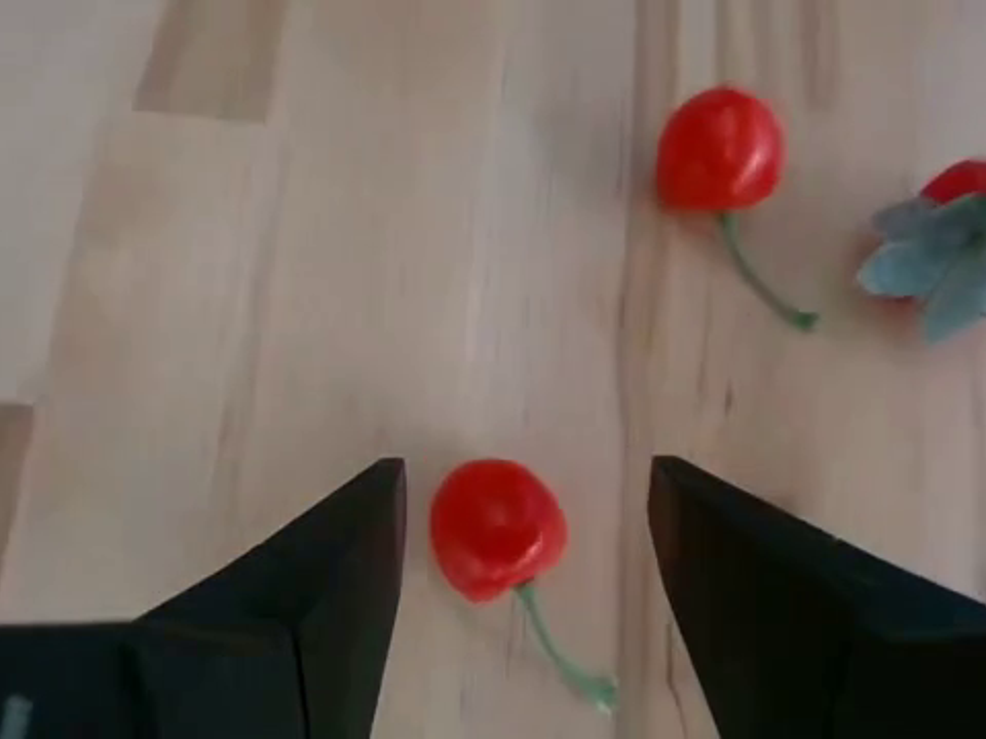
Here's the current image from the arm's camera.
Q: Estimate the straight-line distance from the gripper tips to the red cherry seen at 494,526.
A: around 0.012 m
